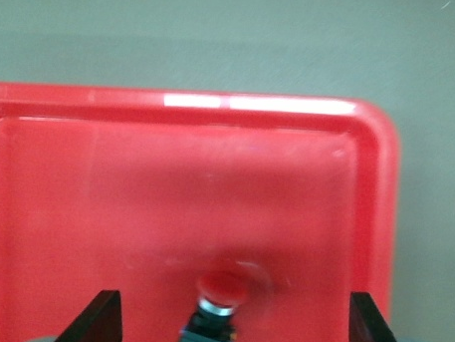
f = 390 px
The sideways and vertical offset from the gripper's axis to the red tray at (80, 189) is 132 millimetres left and 22 millimetres up.
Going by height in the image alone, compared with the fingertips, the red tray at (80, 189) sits higher.
